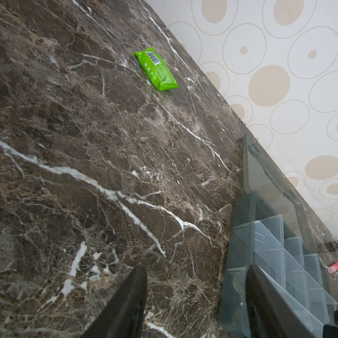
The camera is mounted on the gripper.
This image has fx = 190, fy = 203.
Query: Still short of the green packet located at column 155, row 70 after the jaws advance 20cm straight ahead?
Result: Yep.
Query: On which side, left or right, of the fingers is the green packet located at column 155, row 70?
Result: Looks like left.
